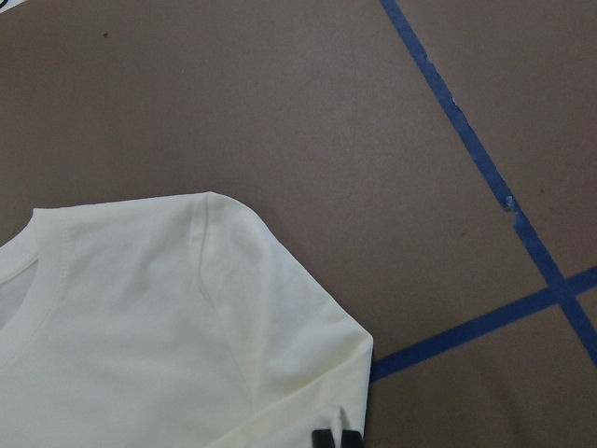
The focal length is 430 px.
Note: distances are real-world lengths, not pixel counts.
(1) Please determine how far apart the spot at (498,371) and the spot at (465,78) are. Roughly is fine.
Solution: Straight line: 19 centimeters.
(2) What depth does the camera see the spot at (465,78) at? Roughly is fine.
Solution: Maybe 30 centimeters.
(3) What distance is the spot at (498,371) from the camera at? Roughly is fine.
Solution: It's roughly 24 centimeters from the lens.
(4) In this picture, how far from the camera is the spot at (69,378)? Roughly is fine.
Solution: The camera is 28 centimeters from the spot at (69,378).
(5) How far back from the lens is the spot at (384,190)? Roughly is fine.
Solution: The camera is 28 centimeters from the spot at (384,190).
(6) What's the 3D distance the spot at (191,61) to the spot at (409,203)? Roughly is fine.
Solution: Looks like 20 centimeters.
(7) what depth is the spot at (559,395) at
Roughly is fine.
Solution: That's 23 centimeters.
